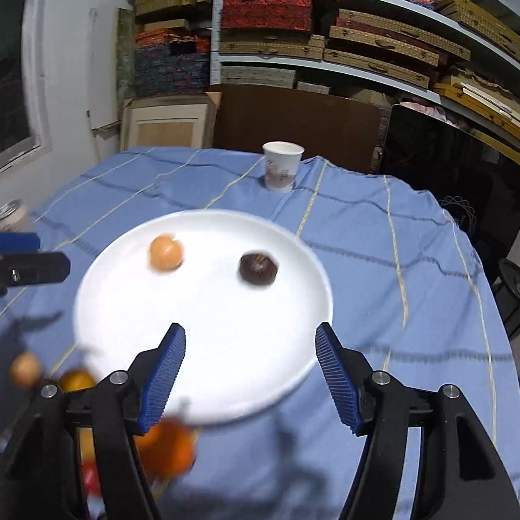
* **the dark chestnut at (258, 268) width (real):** 4.2 cm
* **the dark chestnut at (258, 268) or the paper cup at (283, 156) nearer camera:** the dark chestnut
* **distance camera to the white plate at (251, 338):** 23.6 cm
